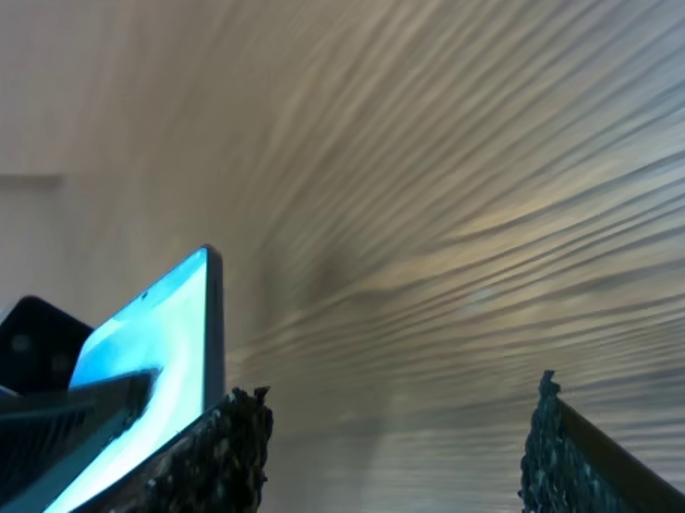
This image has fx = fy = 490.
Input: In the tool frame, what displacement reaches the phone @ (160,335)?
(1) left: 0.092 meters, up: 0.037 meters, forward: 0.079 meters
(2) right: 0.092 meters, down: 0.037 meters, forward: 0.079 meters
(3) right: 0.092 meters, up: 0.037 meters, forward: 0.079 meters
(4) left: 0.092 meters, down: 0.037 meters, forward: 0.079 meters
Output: (4) left: 0.092 meters, down: 0.037 meters, forward: 0.079 meters
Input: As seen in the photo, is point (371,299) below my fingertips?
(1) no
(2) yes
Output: (1) no
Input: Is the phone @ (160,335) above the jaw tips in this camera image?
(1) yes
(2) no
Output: (1) yes
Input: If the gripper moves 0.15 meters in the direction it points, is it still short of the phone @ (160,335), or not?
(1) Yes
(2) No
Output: (2) No
